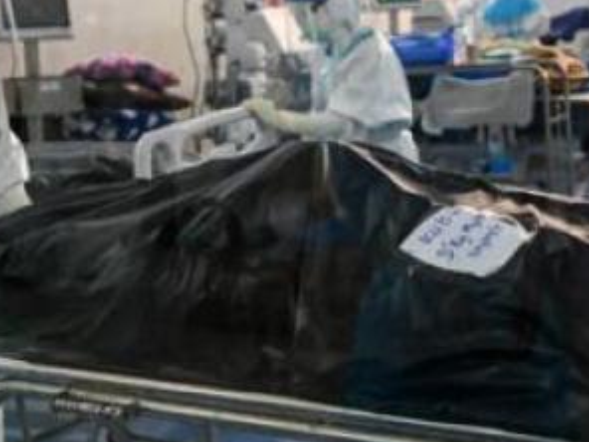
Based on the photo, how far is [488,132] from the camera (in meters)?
6.62

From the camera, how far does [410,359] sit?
1684 mm

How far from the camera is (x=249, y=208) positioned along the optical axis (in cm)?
191

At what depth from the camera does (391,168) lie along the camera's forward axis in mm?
1927

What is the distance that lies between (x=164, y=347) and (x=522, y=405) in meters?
0.52

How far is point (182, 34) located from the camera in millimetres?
7956

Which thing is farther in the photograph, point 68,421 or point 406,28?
point 406,28

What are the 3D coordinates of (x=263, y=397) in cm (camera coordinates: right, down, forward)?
(-4, 21, 177)

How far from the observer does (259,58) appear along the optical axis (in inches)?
238

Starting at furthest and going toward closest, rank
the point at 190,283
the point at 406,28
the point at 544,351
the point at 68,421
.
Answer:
the point at 406,28 > the point at 68,421 > the point at 190,283 > the point at 544,351

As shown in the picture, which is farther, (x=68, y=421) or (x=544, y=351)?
(x=68, y=421)

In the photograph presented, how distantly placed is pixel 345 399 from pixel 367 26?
3672 millimetres

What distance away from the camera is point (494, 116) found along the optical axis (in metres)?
6.20

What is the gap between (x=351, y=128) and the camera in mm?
5091

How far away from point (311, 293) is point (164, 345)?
24 centimetres

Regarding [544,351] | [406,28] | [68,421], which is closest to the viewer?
[544,351]

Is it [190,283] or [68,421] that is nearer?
[190,283]

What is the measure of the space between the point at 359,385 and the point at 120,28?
5.94 meters

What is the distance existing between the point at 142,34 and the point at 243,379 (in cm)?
594

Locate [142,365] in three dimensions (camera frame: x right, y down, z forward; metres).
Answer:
(-0.20, 0.19, 1.94)

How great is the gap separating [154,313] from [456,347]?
0.45 metres

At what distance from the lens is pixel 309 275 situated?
1805 mm

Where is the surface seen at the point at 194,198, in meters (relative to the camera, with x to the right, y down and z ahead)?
(-0.13, -0.03, 1.98)
